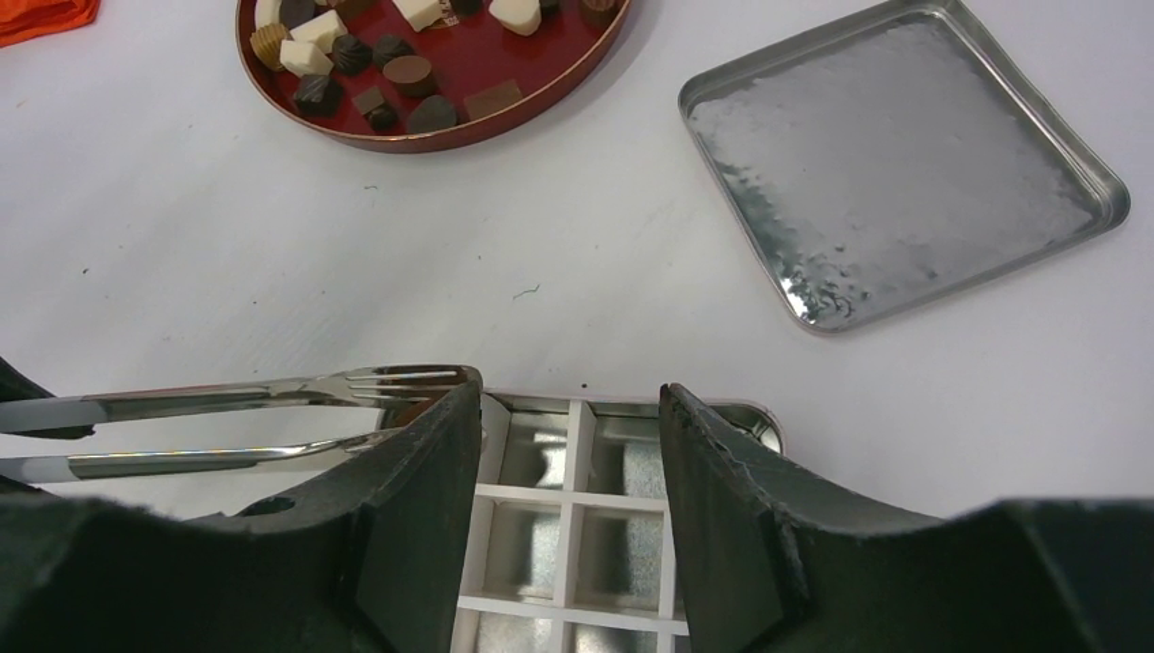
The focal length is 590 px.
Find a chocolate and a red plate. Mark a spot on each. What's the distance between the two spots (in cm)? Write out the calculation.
Chocolate: pixel (434, 114), depth ~ 37.1 cm
Red plate: pixel (478, 55), depth ~ 40.8 cm
Difference in the image plane ~ 5.9 cm
Depth difference = 40.8 - 37.1 = 3.7 cm
Straight-line distance = sqrt(difference in the image plane**2 + depth difference**2) = sqrt(5.9**2 + 3.7**2) = 7.0 cm
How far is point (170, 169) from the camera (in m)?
0.421
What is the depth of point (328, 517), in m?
0.066
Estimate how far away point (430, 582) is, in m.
0.096
